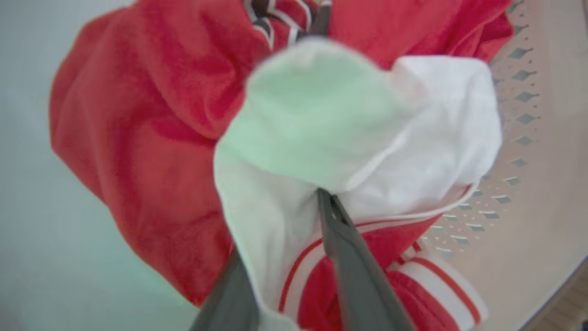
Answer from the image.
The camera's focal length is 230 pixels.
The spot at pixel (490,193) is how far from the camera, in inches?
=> 5.0 inches.
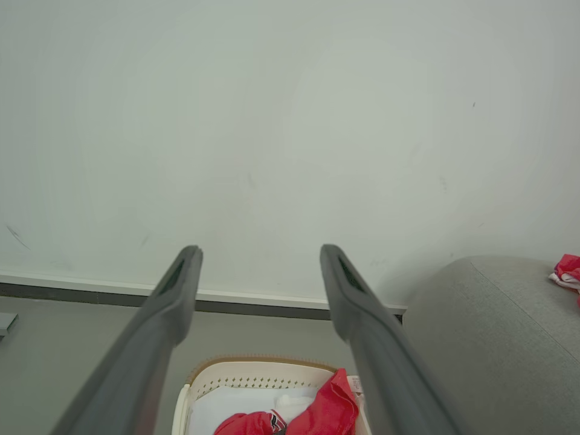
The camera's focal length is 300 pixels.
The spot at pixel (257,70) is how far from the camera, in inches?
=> 20.5 inches.
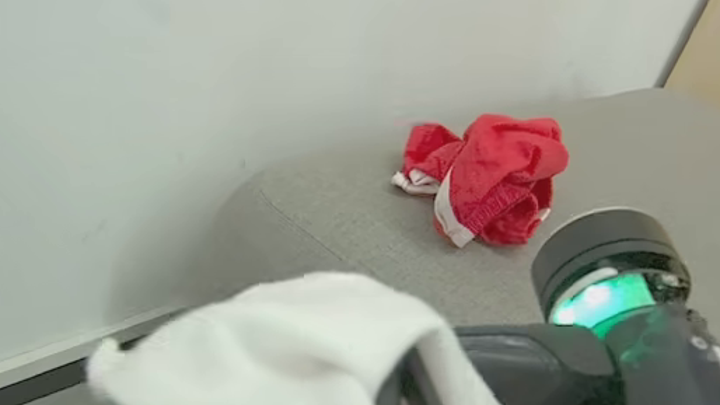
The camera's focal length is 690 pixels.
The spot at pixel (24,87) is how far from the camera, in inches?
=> 23.5 inches.
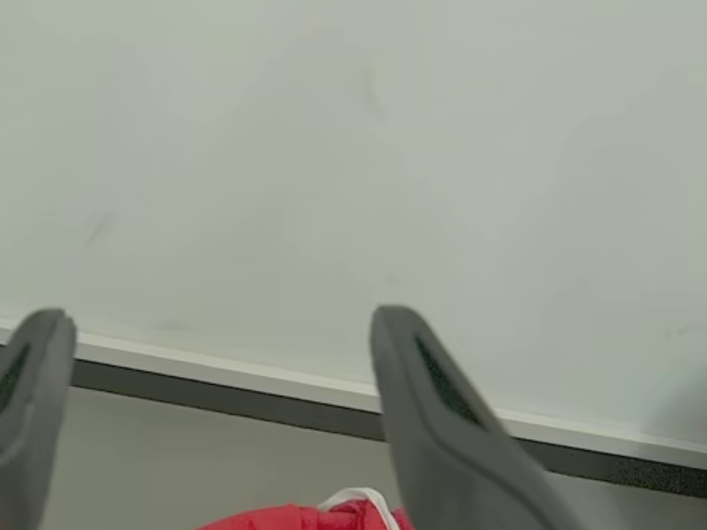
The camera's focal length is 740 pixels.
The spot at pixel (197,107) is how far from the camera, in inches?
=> 23.9 inches.
